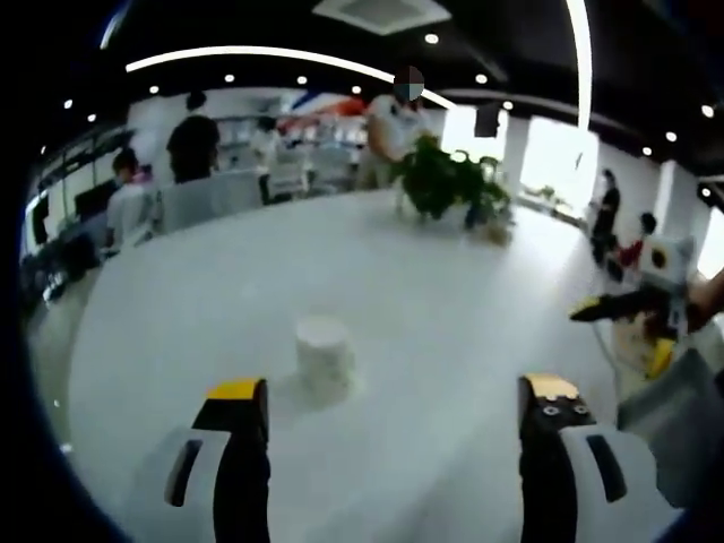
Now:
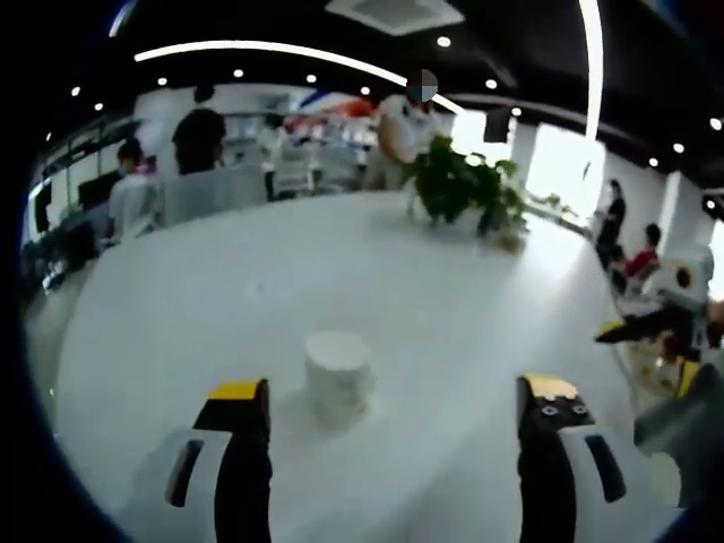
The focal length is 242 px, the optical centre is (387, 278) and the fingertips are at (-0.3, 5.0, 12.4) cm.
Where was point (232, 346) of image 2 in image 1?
[231, 342]
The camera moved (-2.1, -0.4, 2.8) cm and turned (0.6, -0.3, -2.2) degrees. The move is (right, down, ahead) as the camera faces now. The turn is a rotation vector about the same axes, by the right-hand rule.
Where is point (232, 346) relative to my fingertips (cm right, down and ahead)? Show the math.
In image 1: (231, 342)
Lens distortion: too large to triangulate
Depth by eye ≈ 23.7 cm
Right of the camera ≈ -18.5 cm
Down from the camera ≈ 8.2 cm
From the fingertips = (right, down, depth) - fingertips = (-18.5, 8.2, 23.7) - (-0.3, 5.0, 12.4) = (-18.2, 3.2, 11.3) cm
Would the fingertips close on that exact spot? no
